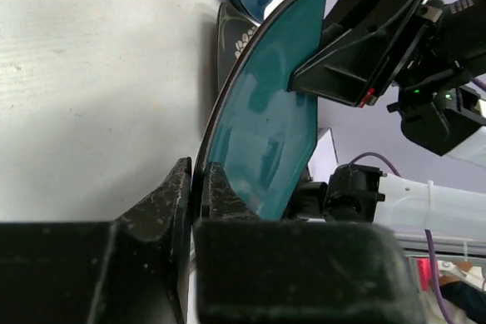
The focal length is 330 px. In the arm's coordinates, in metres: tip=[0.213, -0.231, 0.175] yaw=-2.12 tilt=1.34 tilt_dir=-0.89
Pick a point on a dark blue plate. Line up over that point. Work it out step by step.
Dark blue plate: pixel (261, 132)
Spot straight below the gripper: (32, 188)
Offset right in the image: about 0.073 m
Offset up in the image: about 0.034 m
Image right, in the arm's axes = (cos(yaw), sin(yaw)) = (cos(-2.12), sin(-2.12)) = (-0.522, -0.853)
Image up, in the arm's axes = (-sin(yaw), cos(yaw)) = (0.853, -0.522)
Move = offset right * image right + offset up * image up = 0.073 * (-0.522, -0.853) + 0.034 * (0.853, -0.522) = (-0.009, -0.080) m
Target = tip + move = (0.213, -0.231) + (-0.009, -0.080) = (0.204, -0.311) m
Distance to move = sqrt((-0.009)^2 + (-0.080)^2) = 0.081 m
Already lined up (within 0.02 m)? 0.081 >= 0.02, so no
